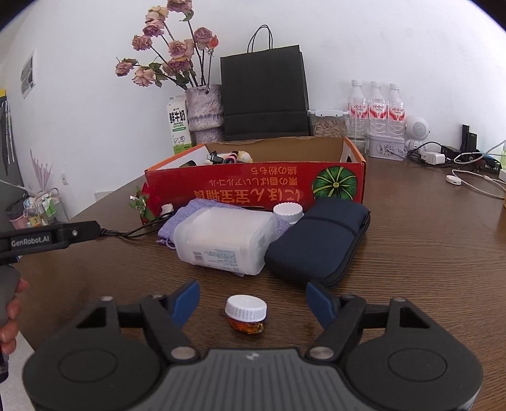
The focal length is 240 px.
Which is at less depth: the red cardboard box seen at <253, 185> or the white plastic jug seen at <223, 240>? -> The closer one is the white plastic jug.
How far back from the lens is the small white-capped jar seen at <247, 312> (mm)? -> Roughly 155 mm.
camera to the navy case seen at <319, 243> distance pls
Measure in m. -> About 0.203 m from the camera.
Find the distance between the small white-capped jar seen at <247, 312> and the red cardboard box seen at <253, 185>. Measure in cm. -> Roughly 19.6 cm.
